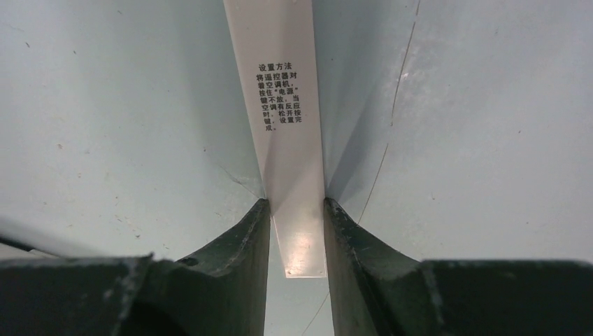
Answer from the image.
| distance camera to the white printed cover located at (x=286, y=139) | 125 mm |
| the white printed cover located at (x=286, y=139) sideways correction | 4 mm left |
